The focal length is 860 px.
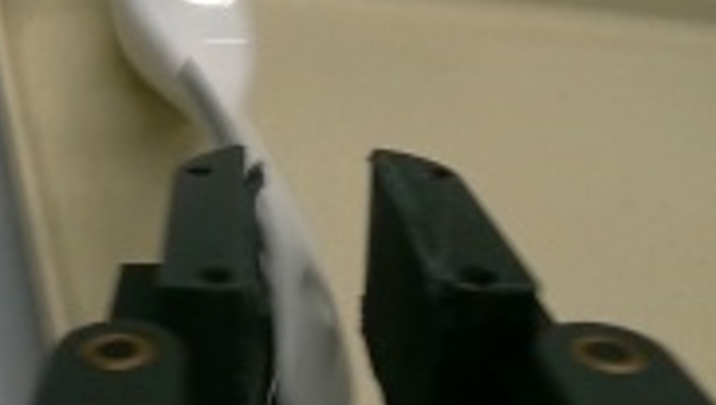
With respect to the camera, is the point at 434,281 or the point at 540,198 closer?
the point at 434,281

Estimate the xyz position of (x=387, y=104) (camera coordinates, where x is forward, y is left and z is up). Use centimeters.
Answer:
(20.3, -0.6, 2.3)

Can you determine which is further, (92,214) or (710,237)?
(710,237)

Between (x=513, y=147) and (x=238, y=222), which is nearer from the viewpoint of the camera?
(x=238, y=222)

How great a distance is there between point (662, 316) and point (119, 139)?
0.422ft

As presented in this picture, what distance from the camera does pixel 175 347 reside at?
0.071 m

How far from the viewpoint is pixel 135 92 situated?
0.547 feet

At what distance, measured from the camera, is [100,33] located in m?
0.171

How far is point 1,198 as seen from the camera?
0.469ft

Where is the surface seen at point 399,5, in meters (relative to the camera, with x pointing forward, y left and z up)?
(0.228, -0.010, 0.051)

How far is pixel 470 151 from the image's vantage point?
0.208 meters

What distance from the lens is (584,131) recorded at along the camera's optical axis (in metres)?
0.236

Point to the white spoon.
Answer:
[230,112]

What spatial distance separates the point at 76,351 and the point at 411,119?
0.467 feet

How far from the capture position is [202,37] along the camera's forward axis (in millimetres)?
160

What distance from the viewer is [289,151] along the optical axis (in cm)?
17.9

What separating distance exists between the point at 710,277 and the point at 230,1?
0.137 metres
